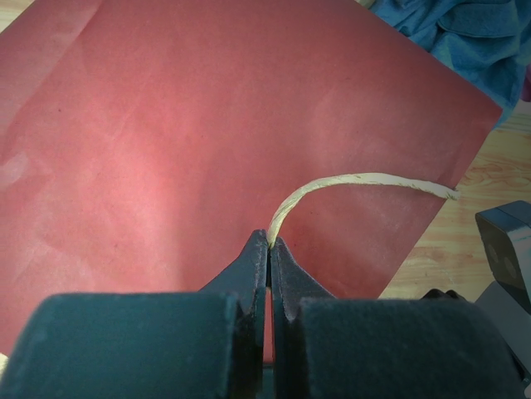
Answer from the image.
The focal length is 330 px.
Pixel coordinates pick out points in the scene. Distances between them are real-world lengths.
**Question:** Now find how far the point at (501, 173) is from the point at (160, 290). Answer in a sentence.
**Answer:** The direct distance between the point at (160, 290) and the point at (501, 173) works out to 0.472 m.

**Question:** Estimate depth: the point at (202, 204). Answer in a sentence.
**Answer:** Relative to the camera, the point at (202, 204) sits at a depth of 0.174 m.

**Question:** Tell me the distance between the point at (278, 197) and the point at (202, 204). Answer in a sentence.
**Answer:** From the point at (278, 197) to the point at (202, 204) it is 0.041 m.

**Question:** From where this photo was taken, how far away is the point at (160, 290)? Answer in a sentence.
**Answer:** Looking through the camera, the point at (160, 290) is about 0.159 m away.

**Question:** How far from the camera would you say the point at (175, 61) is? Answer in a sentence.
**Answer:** Seen from the camera, the point at (175, 61) lies at a depth of 0.178 m.

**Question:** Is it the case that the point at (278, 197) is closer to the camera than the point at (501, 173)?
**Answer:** yes

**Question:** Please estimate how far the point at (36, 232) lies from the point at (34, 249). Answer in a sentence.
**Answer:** The point at (34, 249) lies at a distance from the point at (36, 232) of about 0.009 m.

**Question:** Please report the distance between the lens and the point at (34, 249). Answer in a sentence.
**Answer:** The point at (34, 249) appears at a camera distance of 0.161 m.

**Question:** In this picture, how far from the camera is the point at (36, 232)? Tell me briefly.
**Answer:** The camera depth at the point at (36, 232) is 0.162 m.

